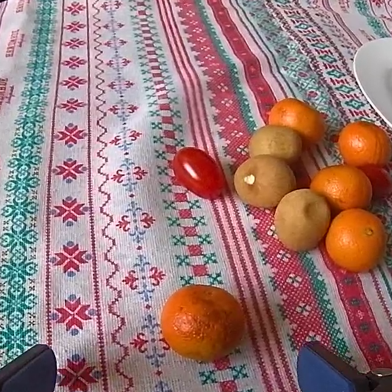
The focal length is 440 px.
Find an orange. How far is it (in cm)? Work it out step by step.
Location: (203, 321)
Endpoints: (160, 323), (245, 323)
Span in the image = 245 - 160 = 85 px
Physical span: about 3.2 cm
Distance = focal length * physical span / span in the image = 440 * 3.2 / 85 = 16.6 cm
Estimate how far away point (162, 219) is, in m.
0.21
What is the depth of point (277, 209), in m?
0.20
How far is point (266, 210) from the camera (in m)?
0.22
